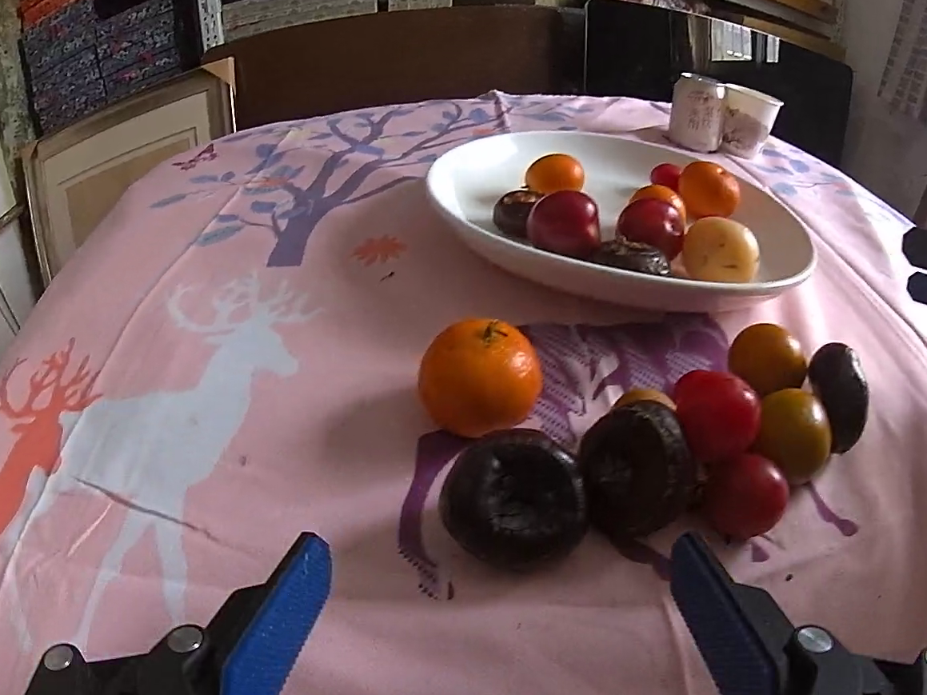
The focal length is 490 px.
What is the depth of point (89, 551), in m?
0.136
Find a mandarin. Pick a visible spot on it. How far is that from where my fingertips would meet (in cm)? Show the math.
Where the fingertips would meet: at (498, 539), depth: about 13.1 cm
Mandarin: at (479, 377), depth: about 16.8 cm
Ahead = object depth - fingertip depth = 16.8 - 13.1 = 3.7 cm
Right of the fingertips: about -0.7 cm
Down from the fingertips: about -4.6 cm
Total distance = sqrt(ahead^2 + right^2 + down^2) = sqrt(3.7^2 + (-0.7)^2 + (-4.6)^2) = 5.9 cm
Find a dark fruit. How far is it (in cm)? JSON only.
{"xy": [630, 257], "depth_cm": 21.9}
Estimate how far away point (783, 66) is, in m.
1.000
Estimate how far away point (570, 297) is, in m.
0.252
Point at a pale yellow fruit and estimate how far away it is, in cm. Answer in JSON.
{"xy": [720, 249], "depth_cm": 22.5}
